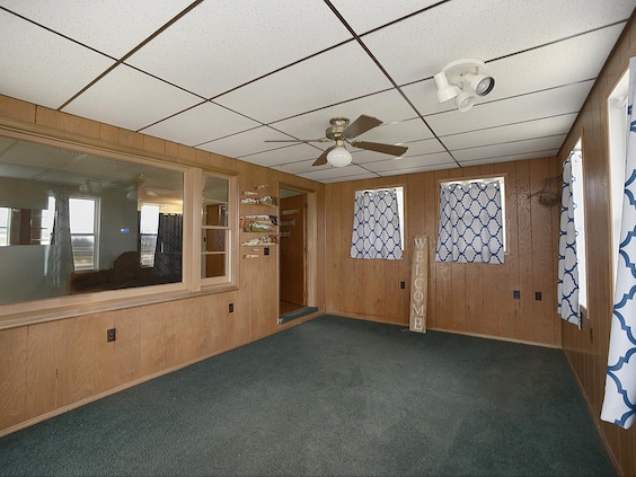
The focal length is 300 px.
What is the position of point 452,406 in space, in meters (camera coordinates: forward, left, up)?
(2.43, -1.06, -1.33)

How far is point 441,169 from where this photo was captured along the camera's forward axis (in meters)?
4.46

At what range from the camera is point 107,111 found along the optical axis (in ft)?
7.60

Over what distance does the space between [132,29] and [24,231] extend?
1763 mm

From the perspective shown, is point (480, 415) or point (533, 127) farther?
point (533, 127)

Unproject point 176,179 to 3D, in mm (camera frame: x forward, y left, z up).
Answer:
(3207, 1536, 632)

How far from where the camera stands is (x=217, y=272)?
144 inches

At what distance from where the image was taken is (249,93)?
2.10 meters

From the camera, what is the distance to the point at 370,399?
2.50 metres

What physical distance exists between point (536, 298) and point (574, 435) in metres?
2.18

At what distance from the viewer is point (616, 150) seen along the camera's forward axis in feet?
6.09

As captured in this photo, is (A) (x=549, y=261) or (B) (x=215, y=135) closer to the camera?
(B) (x=215, y=135)

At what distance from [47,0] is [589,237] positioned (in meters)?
3.53

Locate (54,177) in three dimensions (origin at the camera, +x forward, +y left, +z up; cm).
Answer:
(233, 211, 49)

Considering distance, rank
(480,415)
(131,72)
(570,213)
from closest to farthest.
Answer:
(131,72)
(480,415)
(570,213)

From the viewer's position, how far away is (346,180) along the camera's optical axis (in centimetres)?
525

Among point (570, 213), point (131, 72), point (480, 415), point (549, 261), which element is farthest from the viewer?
point (549, 261)

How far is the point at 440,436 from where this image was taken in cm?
205

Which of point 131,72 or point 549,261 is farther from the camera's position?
point 549,261

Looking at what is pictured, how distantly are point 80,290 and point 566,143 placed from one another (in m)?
4.81

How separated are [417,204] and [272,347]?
9.63 ft

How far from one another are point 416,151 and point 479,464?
9.55ft

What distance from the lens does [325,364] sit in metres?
3.19
